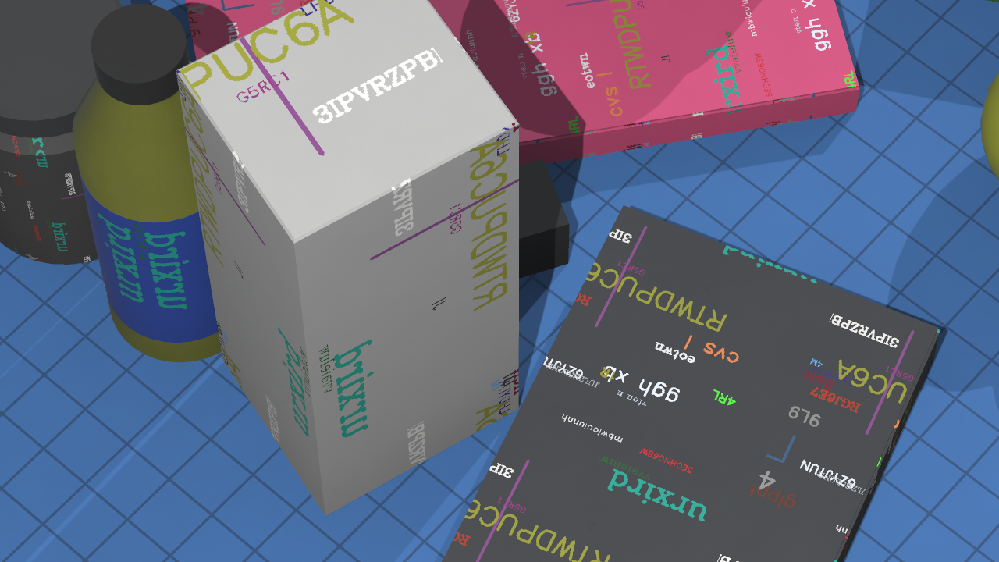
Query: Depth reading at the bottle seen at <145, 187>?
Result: About 42.9 inches
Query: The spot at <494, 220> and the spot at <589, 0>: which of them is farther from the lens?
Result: The spot at <589, 0>
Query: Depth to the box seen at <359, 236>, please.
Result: About 40.0 inches
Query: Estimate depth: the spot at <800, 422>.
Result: About 45.5 inches
